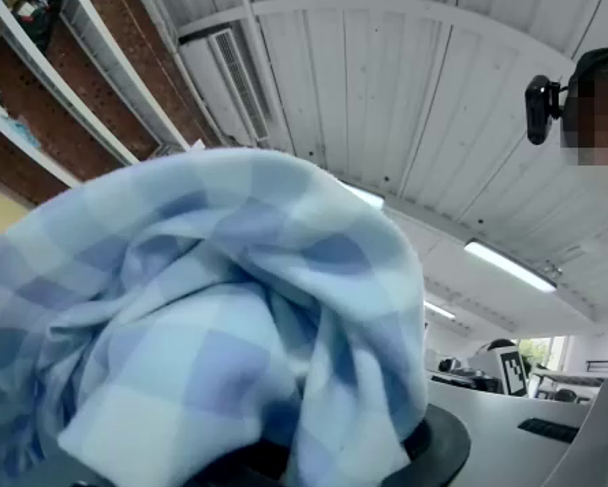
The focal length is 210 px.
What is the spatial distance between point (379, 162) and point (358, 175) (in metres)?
0.399

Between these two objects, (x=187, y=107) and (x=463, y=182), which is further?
(x=187, y=107)

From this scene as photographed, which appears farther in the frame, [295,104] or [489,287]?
[489,287]

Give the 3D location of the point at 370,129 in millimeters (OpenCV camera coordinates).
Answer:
(634, -1131, 1854)

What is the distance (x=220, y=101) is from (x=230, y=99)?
7.46 inches

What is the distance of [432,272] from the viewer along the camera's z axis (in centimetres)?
342.3

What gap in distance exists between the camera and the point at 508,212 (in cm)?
153.4

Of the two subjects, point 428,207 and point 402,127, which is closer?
point 402,127

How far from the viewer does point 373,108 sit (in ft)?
5.394

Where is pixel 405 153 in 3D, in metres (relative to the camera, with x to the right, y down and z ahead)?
(0.986, -0.913, 1.861)

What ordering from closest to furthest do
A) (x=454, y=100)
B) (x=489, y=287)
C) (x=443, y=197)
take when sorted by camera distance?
(x=454, y=100) → (x=443, y=197) → (x=489, y=287)

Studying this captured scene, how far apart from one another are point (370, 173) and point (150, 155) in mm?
2533

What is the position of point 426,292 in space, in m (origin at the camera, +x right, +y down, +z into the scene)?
(2.478, 0.948, 3.673)

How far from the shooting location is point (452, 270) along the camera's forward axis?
295.8 cm

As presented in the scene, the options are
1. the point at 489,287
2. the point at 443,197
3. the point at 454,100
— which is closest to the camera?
the point at 454,100

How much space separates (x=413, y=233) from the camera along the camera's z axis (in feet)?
9.285

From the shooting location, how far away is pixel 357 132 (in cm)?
196.5

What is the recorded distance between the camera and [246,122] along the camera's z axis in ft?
7.483

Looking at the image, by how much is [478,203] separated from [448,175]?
0.454 metres

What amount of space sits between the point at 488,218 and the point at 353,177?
168.2 cm

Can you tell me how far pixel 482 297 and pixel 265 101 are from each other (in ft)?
15.401

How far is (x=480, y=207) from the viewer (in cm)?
173.7

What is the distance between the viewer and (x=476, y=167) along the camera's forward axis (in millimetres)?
1464
